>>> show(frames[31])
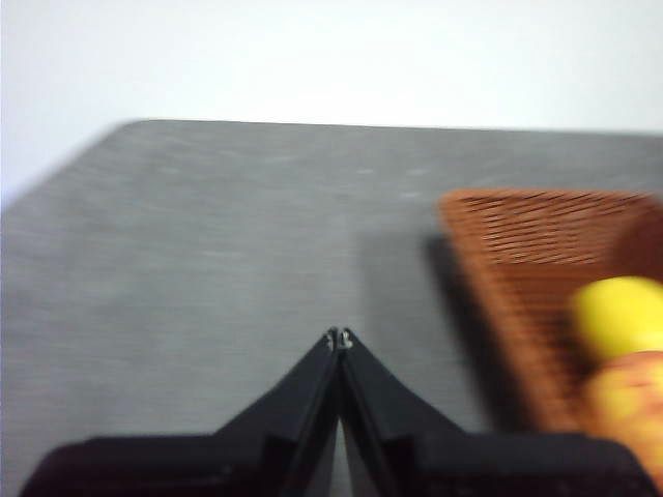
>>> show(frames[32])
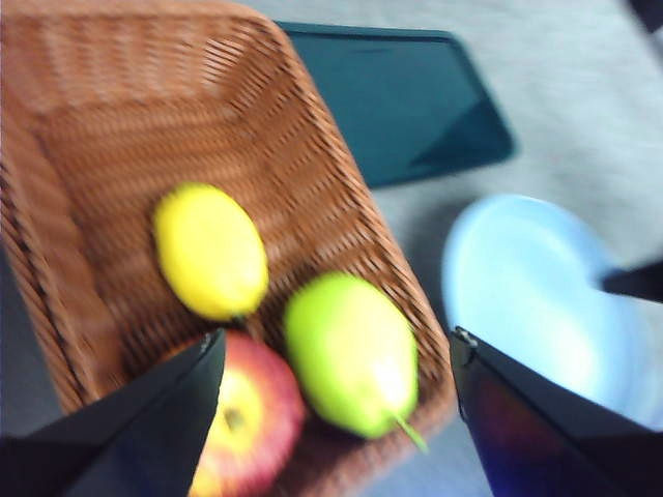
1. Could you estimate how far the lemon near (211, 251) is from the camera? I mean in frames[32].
~24 centimeters
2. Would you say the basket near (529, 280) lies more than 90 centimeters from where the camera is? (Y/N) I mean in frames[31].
N
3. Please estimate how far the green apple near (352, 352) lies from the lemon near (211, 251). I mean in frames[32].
~9 centimeters
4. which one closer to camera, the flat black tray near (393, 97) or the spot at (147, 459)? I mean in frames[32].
The spot at (147, 459)
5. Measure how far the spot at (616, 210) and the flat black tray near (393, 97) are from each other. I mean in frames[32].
~31 centimeters
